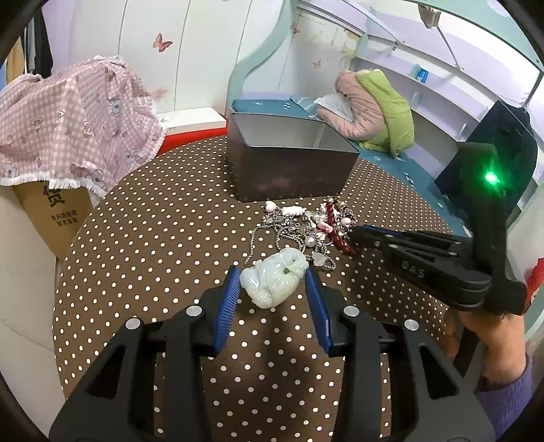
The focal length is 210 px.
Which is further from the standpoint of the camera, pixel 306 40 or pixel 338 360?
pixel 306 40

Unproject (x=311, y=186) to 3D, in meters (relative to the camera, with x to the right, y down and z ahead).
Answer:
(0.047, -0.039, 0.242)

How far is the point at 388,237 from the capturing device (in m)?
0.16

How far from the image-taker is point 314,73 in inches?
56.55

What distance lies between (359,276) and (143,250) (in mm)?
204

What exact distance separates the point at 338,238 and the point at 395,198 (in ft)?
0.60

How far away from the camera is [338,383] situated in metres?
0.11

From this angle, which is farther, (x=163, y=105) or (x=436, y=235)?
(x=163, y=105)

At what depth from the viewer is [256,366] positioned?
117mm

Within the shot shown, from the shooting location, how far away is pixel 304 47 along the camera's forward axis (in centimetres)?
121.3

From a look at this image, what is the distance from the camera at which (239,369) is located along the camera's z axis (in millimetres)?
113

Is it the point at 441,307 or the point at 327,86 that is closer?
the point at 441,307

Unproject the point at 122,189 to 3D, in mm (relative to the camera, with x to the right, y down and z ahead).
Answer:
(-176, -35, 199)

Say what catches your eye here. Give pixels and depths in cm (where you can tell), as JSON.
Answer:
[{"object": "pale green jade pendant", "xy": [273, 280], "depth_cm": 11.7}, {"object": "pink checked cloth", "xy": [67, 119]}, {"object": "dotted tablecloth", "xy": [153, 238], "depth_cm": 16.9}]

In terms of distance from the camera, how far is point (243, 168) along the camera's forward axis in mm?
197

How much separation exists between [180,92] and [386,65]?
1.66 m

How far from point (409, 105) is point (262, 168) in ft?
5.34

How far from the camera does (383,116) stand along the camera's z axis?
1.06 metres
